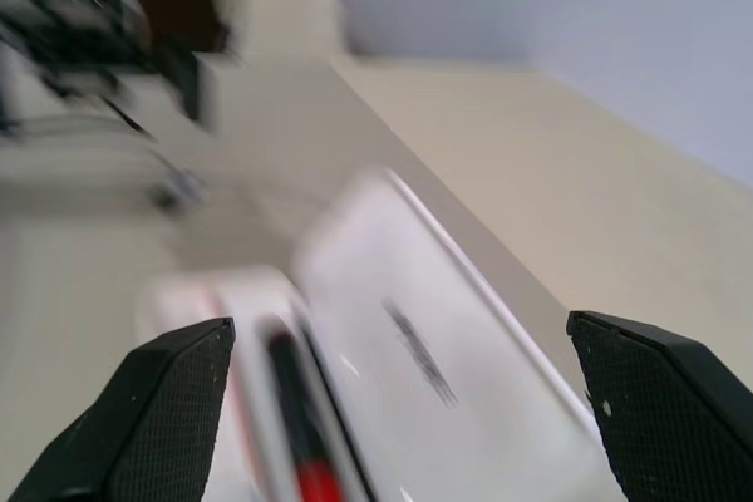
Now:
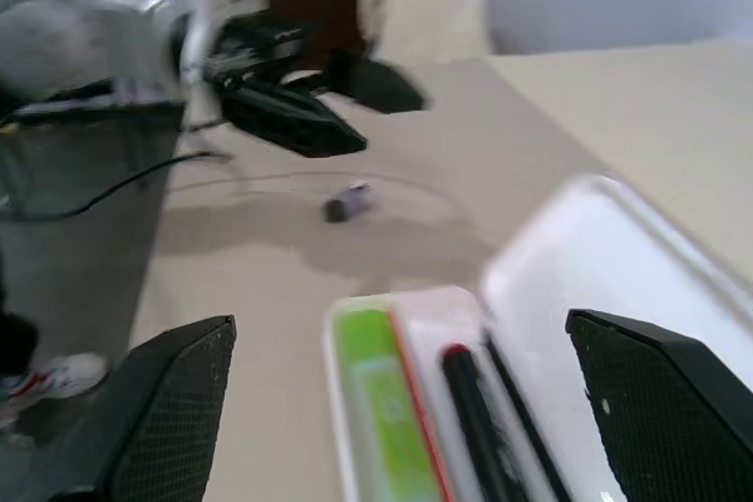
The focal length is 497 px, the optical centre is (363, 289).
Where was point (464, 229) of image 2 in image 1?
[289, 221]
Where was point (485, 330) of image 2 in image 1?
[295, 314]
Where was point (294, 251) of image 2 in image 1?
[116, 234]
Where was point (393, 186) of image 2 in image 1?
[225, 176]
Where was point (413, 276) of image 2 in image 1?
[235, 263]
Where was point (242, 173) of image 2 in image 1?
[64, 150]
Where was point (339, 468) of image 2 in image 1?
hidden
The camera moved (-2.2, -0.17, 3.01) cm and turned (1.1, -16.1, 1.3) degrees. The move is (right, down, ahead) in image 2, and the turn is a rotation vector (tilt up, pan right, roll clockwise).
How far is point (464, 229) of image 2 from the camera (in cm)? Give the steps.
In image 1: (289, 221)
Lens distortion: small
Corrected for the turn = (289, 221) rotated by (-1.1, 16.1, -1.3) degrees = (428, 231)
Parallax in x = 428 − 464 = -36 px
Pixels from centre = 428 − 363 = 65 px
Depth = (focal length × move right − pixels from centre × move ahead) ÷ parallax = (497 × (-2.2) − 65 × 3.01) ÷ (-36) = (-1093.4 − 195.65) ÷ (-36) = -1289.05 ÷ (-36) = 35.8 cm
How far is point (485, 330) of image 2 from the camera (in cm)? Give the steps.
In image 1: (295, 314)
Lens distortion: small
Corrected for the turn = (295, 314) rotated by (-1.1, 16.1, -1.3) degrees = (436, 324)
Parallax in x = 436 − 485 = -49 px
Pixels from centre = 436 − 363 = 73 px
Depth = (focal length × move right − pixels from centre × move ahead) ÷ parallax = (497 × (-2.2) − 73 × 3.01) ÷ (-49) = (-1093.4 − 219.73) ÷ (-49) = -1313.13 ÷ (-49) = 26.8 cm
